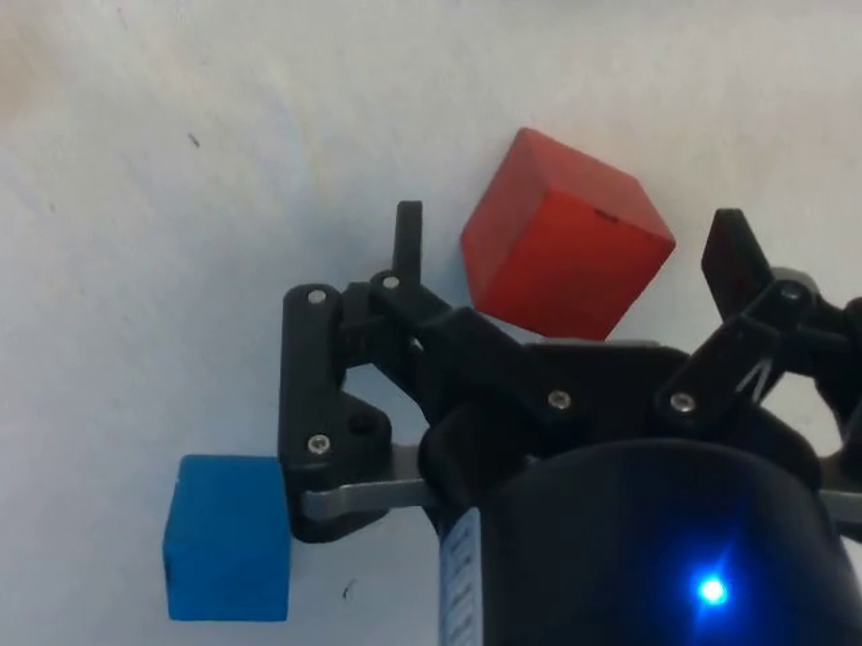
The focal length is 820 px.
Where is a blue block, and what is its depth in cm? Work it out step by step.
Pixel: (225, 551)
Edges: (225, 619), (228, 456)
Apparent size = sqrt((228 - 225)^2 + (619 - 456)^2) = 163 px
Real size: about 6.7 cm
Distance from the camera = focal length * real size / apparent size = 820 * 6.7 / 163 = 33.7 cm
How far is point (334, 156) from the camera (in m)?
0.283
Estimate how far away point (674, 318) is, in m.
0.339
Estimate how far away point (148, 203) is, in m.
0.288
